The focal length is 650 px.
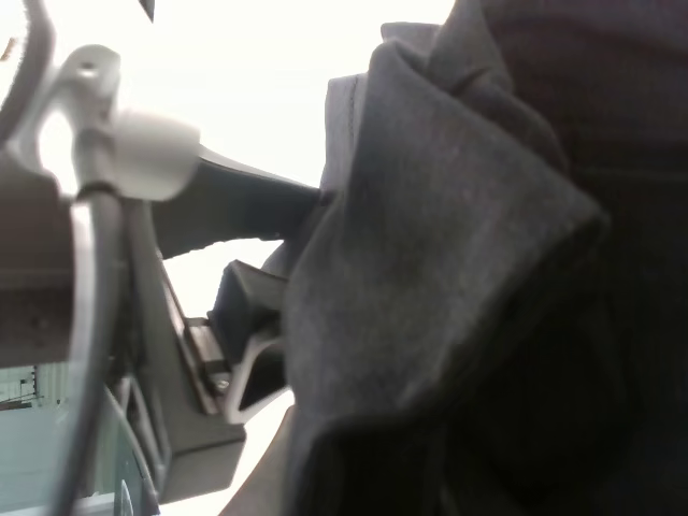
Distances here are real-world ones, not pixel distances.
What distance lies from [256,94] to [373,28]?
122 millimetres

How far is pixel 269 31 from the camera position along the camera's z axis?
1.117 ft

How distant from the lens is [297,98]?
12.26 inches

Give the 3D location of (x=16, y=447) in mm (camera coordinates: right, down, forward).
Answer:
(-1052, 598, 2121)

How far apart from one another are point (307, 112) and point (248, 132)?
2.82 inches

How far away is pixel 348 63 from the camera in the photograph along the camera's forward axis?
267 mm

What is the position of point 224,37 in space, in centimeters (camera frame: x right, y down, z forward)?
(-7.1, -13.7, 39.6)

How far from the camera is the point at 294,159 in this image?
31.6cm

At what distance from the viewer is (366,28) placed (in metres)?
0.255

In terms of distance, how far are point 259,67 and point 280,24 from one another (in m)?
0.031

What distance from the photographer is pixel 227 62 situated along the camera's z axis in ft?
1.284

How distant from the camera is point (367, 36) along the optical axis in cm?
25.4

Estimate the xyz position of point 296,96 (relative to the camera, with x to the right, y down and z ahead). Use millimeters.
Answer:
(-22, -80, 312)

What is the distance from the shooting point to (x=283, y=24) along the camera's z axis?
326mm

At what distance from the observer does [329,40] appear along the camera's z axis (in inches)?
11.08
